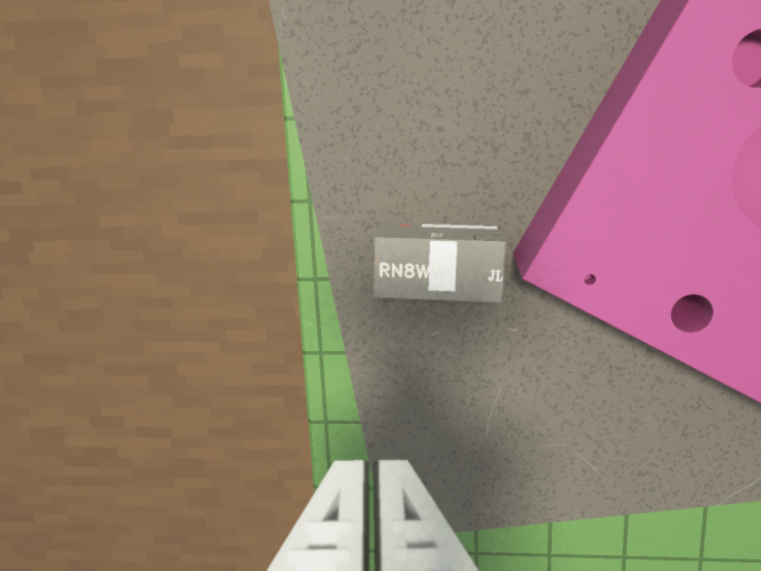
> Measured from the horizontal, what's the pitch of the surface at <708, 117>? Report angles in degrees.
0
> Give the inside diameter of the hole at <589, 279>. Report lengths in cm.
0.6
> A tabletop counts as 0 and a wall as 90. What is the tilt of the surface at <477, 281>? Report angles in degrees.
0
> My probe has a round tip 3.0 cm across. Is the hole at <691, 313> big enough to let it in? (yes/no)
No
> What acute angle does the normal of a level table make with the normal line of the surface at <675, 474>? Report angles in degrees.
0
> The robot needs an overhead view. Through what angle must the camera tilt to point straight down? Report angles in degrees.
17
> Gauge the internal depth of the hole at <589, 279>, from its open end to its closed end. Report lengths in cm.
1.0
